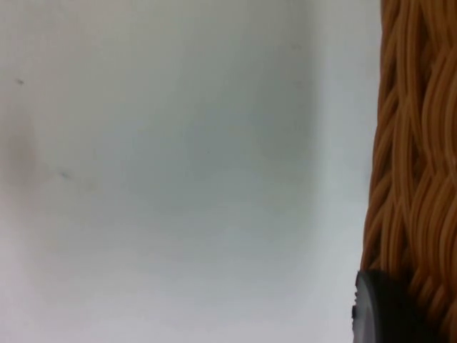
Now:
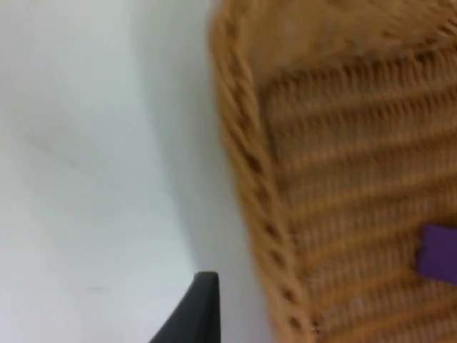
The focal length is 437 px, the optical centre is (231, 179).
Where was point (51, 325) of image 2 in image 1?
out of view
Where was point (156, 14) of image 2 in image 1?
out of view
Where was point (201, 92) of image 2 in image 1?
out of view
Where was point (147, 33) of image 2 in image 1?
out of view
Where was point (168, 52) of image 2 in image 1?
out of view
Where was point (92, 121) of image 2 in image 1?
out of view
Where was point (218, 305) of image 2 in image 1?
on the gripper
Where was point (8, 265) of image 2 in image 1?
out of view
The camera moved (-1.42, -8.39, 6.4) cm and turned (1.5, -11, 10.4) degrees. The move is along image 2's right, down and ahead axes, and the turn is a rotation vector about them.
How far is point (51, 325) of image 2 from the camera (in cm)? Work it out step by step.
Same point in image 1: out of view, so can't triangulate
Depth by eye ≈ 21.1 cm
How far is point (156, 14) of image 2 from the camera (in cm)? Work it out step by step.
Same point in image 1: out of view, so can't triangulate
Depth by eye ≈ 21.5 cm
